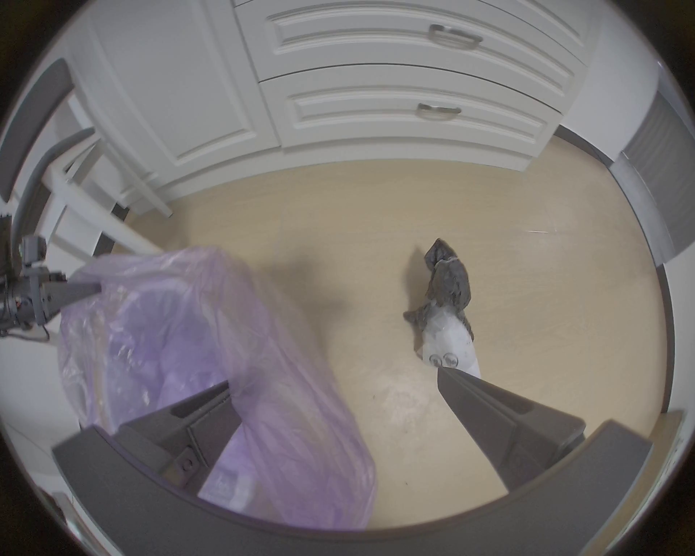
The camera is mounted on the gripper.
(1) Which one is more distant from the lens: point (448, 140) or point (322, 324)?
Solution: point (448, 140)
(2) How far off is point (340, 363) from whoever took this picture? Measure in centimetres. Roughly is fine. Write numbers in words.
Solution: thirty-two centimetres
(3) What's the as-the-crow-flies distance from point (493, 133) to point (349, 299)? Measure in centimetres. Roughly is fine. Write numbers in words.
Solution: fifty-nine centimetres
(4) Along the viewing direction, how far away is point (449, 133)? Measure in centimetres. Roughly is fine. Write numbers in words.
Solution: thirty-eight centimetres
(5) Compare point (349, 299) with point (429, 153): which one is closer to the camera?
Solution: point (349, 299)
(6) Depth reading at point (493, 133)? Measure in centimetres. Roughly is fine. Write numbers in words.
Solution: thirty-five centimetres
